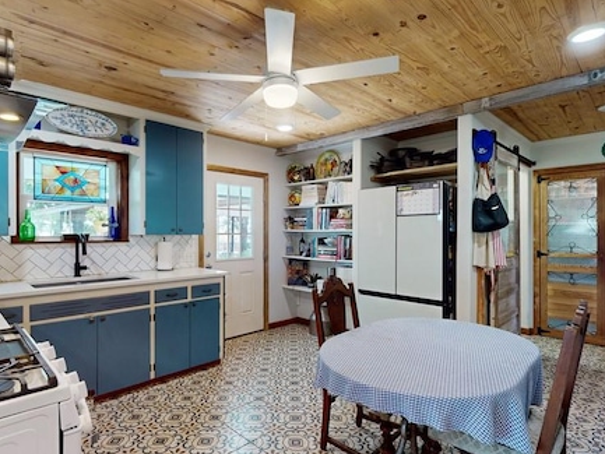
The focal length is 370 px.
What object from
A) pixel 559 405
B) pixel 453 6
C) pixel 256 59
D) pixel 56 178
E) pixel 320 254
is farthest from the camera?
pixel 320 254

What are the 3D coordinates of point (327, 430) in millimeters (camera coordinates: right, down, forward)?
(149, 1249, 2211)

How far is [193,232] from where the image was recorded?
3776 mm

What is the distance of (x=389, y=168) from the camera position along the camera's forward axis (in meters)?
4.22

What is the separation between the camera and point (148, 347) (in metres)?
3.03

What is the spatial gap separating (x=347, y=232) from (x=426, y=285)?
4.39ft

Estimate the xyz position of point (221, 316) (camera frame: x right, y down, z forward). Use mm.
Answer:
(-810, 893, 3602)

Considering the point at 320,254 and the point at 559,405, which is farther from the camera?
the point at 320,254

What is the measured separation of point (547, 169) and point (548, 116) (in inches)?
46.6

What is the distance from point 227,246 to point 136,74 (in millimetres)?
2325

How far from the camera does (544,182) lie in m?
4.72

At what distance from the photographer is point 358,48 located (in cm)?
235

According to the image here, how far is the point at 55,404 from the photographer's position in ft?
2.85

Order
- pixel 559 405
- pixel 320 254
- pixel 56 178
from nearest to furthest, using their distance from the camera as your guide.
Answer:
pixel 559 405 → pixel 56 178 → pixel 320 254

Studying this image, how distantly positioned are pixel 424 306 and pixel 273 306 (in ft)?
7.30

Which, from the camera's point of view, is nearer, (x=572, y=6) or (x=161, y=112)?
(x=572, y=6)

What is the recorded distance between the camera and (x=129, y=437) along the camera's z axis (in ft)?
7.43

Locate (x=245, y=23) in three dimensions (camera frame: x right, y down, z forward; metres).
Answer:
(-0.31, -1.09, 2.04)

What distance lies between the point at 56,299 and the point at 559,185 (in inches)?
211

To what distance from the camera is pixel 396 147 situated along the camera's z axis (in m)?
4.65

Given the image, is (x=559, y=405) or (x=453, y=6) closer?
(x=559, y=405)

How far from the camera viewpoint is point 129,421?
8.09 feet

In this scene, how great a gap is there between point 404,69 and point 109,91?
2269 millimetres
